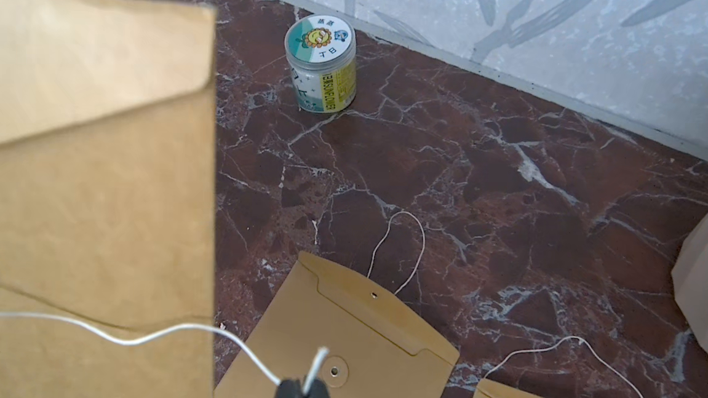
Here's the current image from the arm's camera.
width across the jar: 8 centimetres
the jar distance from lens: 49 centimetres
